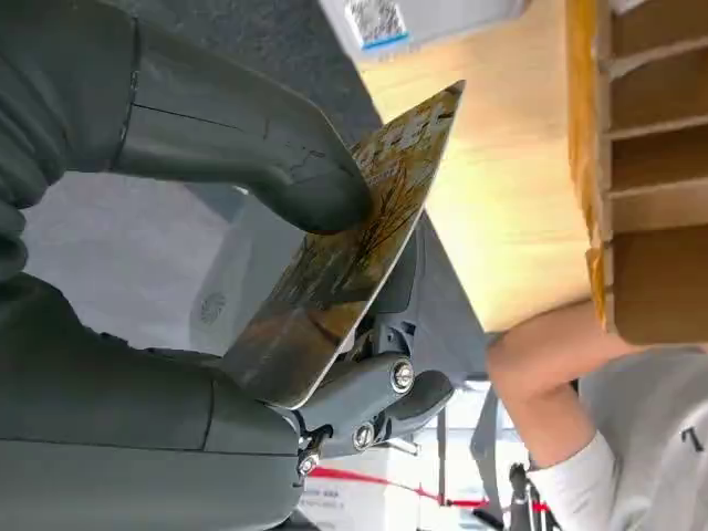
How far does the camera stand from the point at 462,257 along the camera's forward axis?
45.4cm

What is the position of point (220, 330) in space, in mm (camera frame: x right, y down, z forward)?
(-353, 172, 1266)

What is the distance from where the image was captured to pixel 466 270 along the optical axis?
1.555 ft

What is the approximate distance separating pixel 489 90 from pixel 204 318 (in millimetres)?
1188

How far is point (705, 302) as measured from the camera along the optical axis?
0.229 metres

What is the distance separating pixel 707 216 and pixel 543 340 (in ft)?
1.113

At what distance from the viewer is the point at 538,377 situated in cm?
57.8

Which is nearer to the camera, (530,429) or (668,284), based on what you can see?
(668,284)

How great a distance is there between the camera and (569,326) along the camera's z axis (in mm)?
539

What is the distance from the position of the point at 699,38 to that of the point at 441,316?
2.534m

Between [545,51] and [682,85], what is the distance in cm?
9.2

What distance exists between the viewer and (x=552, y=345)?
55.3 cm

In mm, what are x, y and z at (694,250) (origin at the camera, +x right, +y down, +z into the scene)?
(173, -8, 241)

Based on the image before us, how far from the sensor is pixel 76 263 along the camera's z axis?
2.423 metres

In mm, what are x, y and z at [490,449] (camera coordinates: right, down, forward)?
(969, 1308, 3376)

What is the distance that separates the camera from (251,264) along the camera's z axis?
4.342 feet

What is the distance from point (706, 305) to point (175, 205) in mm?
1868

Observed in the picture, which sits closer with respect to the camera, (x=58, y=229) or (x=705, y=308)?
(x=705, y=308)

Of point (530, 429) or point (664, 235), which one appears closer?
point (664, 235)

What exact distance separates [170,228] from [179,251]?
214 mm

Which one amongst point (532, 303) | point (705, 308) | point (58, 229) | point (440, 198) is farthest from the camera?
point (58, 229)

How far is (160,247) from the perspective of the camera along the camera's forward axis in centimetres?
219.3

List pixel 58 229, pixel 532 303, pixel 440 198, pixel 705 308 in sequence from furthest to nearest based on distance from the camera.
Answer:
pixel 58 229 → pixel 532 303 → pixel 440 198 → pixel 705 308
